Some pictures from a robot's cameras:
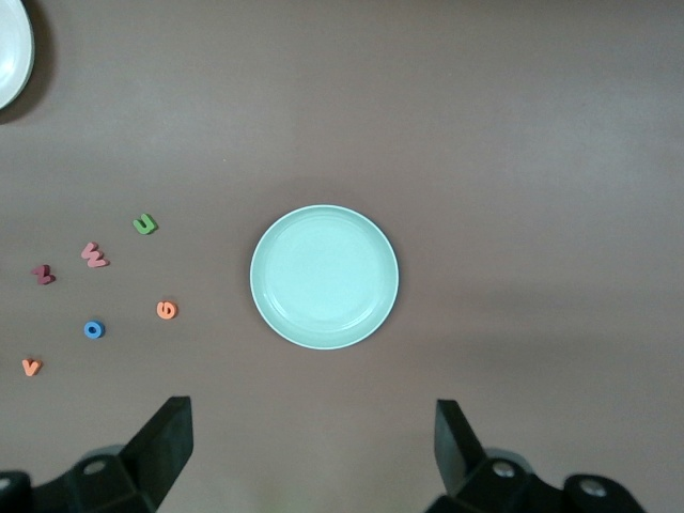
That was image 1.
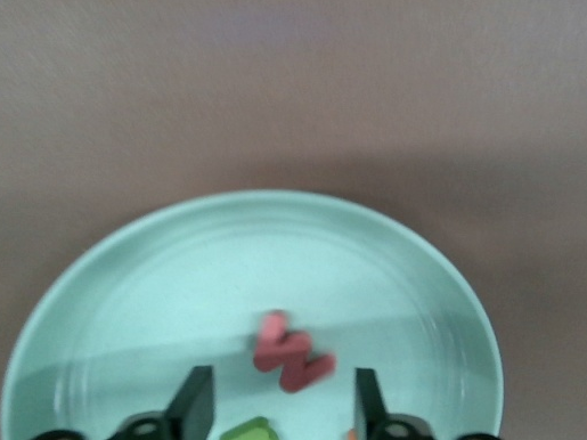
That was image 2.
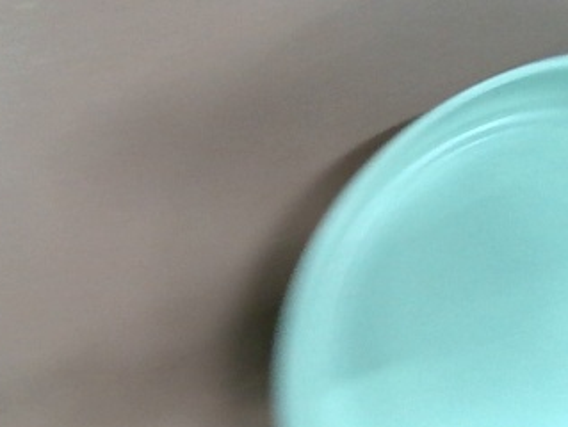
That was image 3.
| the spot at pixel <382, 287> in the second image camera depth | 18.5 cm |
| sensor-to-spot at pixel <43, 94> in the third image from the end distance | 54.3 cm |
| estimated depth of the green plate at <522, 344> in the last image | 25.3 cm |
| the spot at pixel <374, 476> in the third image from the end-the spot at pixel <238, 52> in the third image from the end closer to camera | the spot at pixel <238, 52> in the third image from the end |
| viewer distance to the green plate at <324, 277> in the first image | 57.5 cm |
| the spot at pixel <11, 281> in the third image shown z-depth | 21.4 cm |
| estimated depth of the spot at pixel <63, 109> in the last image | 21.0 cm |
